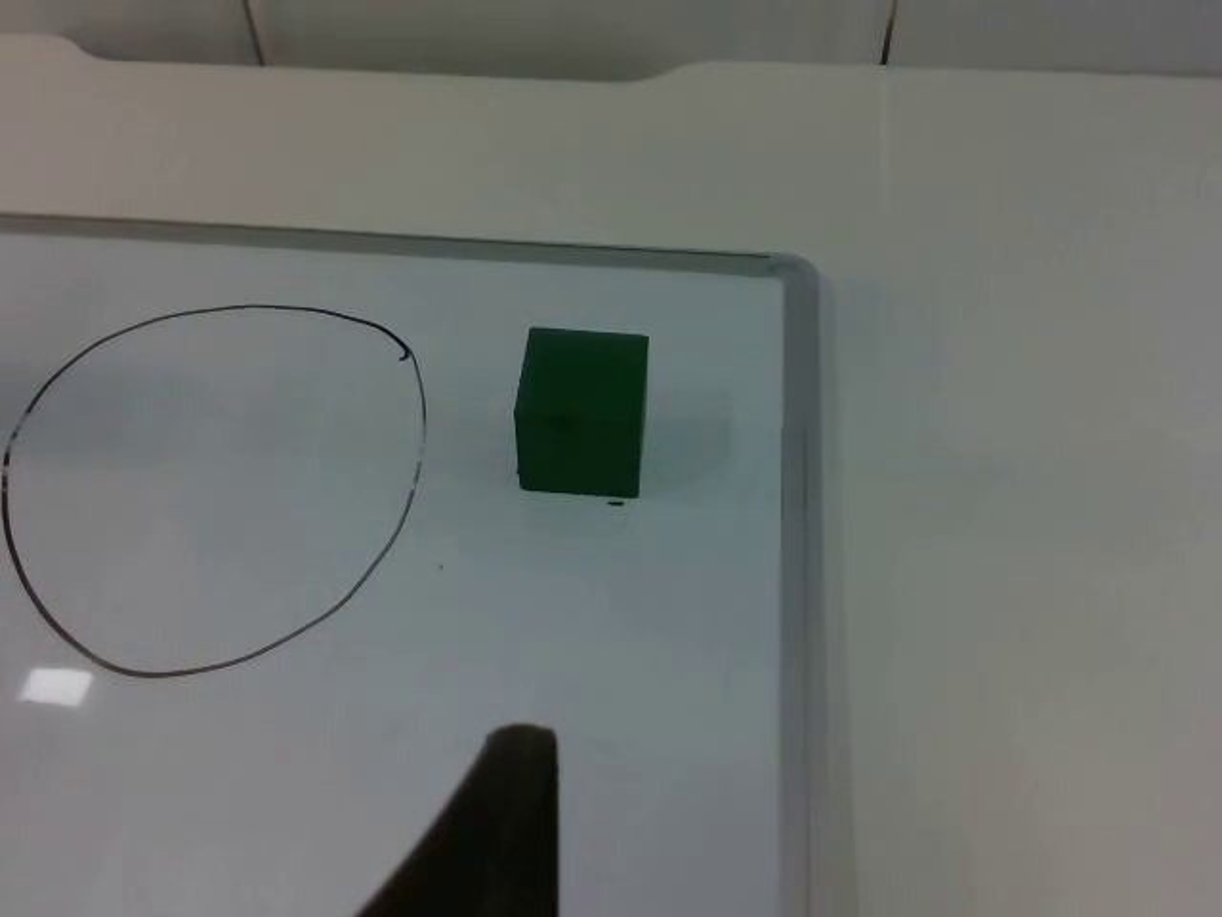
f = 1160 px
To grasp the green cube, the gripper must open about 5 centimetres.
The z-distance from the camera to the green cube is 45 centimetres.
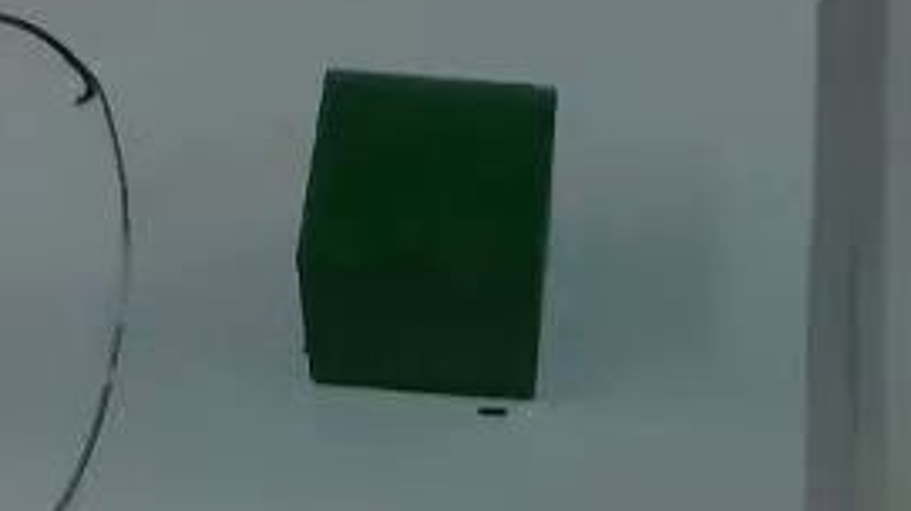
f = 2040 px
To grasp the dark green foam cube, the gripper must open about 5 centimetres.
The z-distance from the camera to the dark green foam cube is 41 centimetres.
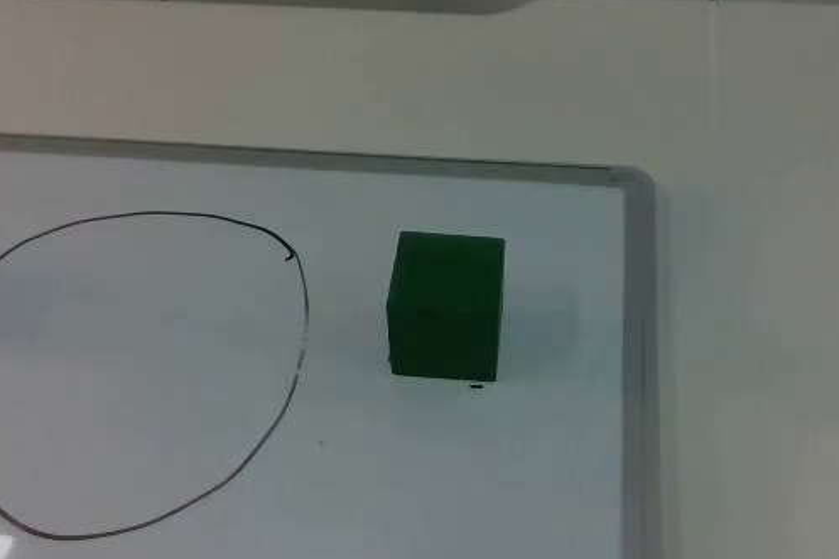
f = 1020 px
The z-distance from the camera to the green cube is 45 centimetres.
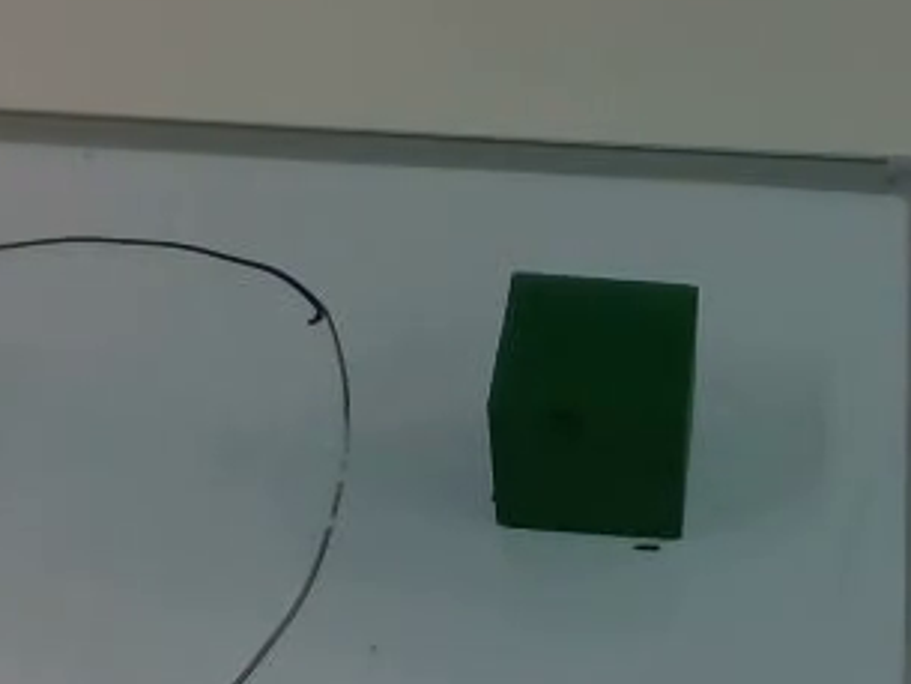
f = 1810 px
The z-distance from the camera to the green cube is 45 centimetres.
